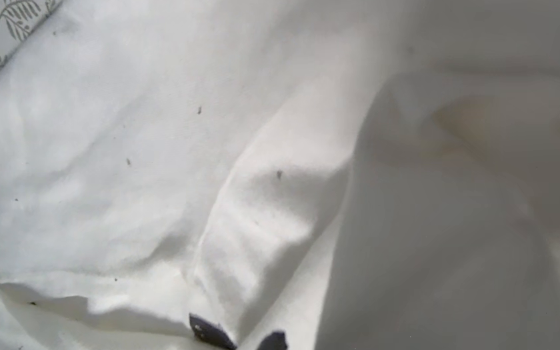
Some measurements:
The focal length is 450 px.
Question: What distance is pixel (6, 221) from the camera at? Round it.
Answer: 0.32 meters

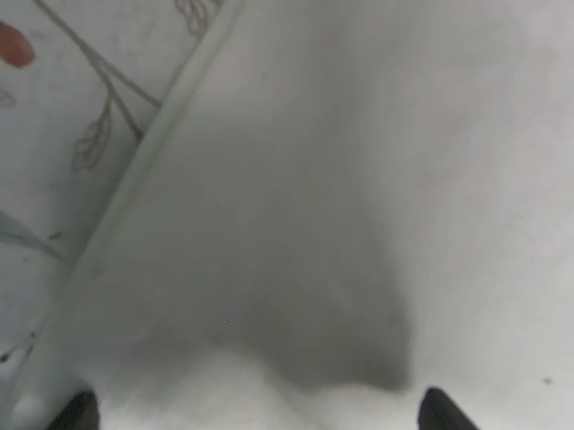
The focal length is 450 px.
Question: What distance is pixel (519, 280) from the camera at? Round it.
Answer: 0.10 meters

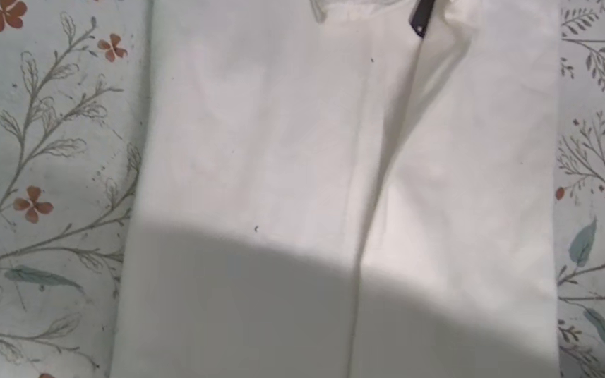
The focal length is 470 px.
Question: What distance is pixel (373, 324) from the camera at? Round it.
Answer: 0.24 meters

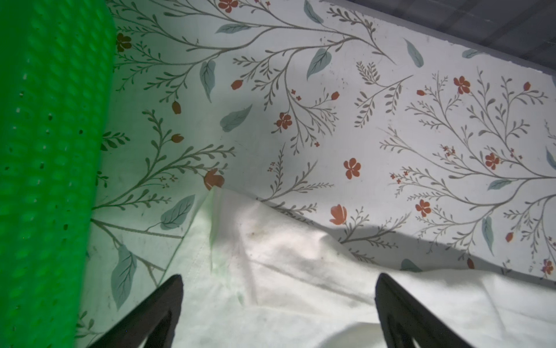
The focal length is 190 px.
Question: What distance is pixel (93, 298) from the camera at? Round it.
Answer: 0.14 meters

